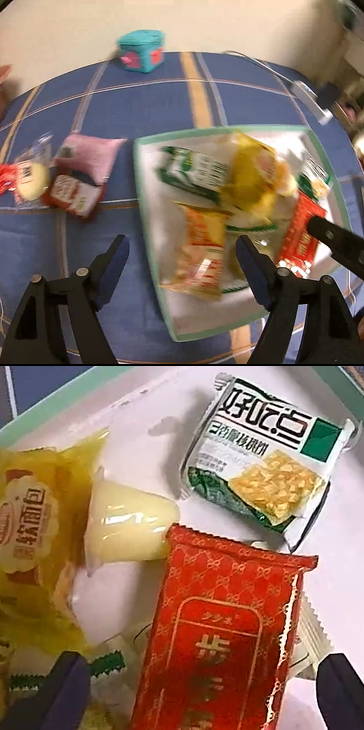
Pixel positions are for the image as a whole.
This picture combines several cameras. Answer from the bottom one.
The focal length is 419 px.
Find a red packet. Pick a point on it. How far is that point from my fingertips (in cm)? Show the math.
Where the fingertips would meet: pixel (201, 659), depth ~ 12.9 cm
Red packet: pixel (216, 681), depth ~ 14.5 cm
Forward = object depth - fingertip depth = 14.5 - 12.9 = 1.6 cm
Right of the fingertips ~ 0.6 cm
Down from the fingertips ~ 1.3 cm
Straight-line distance = sqrt(forward**2 + right**2 + down**2) = sqrt(1.6**2 + 0.6**2 + 1.3**2) = 2.1 cm
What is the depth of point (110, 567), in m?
0.19
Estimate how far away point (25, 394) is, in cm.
24.1
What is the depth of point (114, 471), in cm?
21.1
